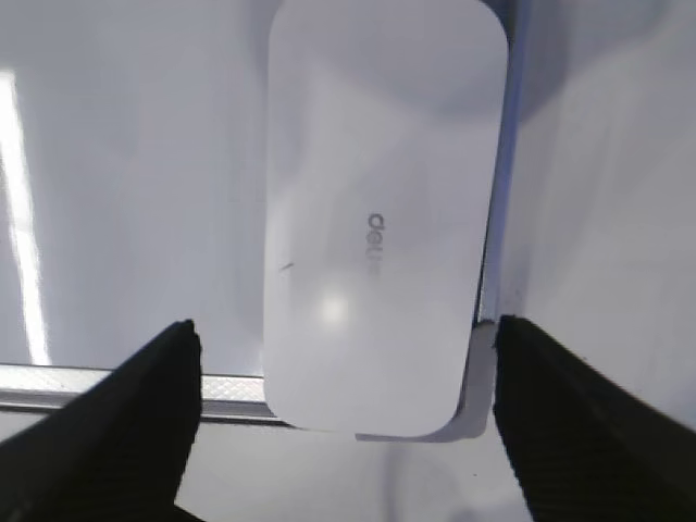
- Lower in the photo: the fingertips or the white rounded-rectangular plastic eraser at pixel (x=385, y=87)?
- The fingertips.
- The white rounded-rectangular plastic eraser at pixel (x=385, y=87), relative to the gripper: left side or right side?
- Right.
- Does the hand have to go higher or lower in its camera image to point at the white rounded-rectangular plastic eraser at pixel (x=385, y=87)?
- Up.
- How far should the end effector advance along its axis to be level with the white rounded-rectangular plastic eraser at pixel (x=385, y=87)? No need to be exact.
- About 4 cm.
